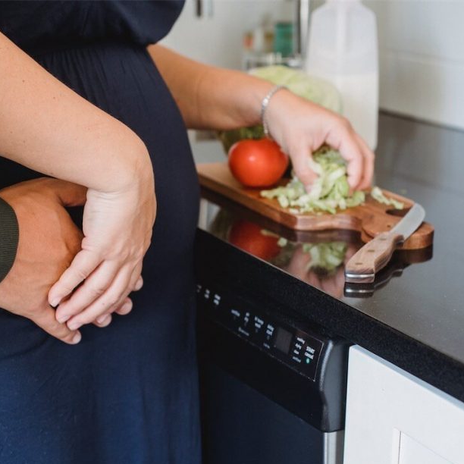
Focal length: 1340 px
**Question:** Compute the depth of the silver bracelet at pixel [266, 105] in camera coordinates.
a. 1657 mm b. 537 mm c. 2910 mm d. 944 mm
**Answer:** a

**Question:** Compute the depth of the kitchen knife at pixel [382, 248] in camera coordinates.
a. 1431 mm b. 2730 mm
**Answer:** a

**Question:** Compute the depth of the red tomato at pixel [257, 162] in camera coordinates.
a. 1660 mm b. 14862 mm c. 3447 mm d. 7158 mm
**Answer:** a

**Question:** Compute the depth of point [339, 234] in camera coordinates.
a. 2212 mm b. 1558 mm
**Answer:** b

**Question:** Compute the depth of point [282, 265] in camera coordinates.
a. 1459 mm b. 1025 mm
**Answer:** a

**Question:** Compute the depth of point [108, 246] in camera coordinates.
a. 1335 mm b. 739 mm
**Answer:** a

